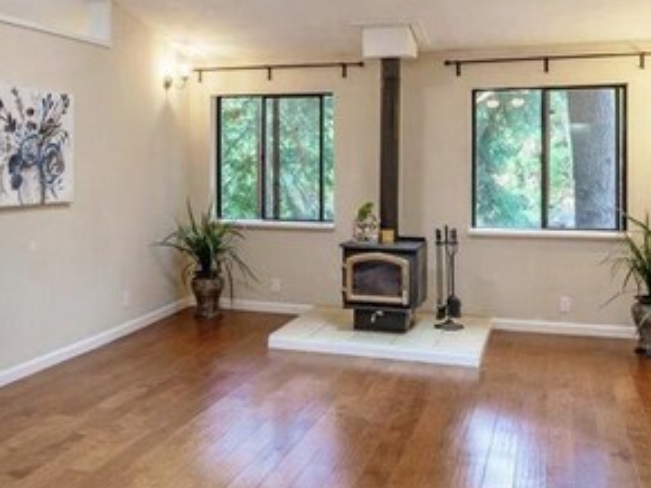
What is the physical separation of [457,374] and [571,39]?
286 centimetres

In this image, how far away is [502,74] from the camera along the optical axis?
666 cm

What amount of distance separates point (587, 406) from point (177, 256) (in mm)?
3861

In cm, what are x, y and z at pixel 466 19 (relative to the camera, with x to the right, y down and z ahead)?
(104, -168, 595)

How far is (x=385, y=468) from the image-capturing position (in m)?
3.68

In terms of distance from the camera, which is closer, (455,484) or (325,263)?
(455,484)

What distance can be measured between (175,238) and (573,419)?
3876 mm

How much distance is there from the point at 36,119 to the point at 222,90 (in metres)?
2.60

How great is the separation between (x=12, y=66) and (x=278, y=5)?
2043 millimetres

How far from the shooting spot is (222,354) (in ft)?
18.8

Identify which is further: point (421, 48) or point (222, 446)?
point (421, 48)

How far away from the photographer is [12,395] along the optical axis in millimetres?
4605

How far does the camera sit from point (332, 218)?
7212 mm

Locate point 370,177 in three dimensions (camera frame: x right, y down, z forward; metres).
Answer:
(0.38, -0.59, 7.05)

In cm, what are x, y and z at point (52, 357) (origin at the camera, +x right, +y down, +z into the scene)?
(-184, 76, 527)

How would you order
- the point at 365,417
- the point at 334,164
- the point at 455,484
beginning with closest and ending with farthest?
the point at 455,484 → the point at 365,417 → the point at 334,164

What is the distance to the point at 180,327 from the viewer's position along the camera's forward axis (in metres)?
6.57

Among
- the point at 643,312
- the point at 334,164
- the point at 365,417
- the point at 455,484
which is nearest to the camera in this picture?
the point at 455,484

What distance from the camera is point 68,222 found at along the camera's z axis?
17.8 feet

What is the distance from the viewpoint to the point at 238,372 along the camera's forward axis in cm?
527

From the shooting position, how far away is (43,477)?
3.44m

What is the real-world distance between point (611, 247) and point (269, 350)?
2.86m

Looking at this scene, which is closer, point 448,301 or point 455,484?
point 455,484
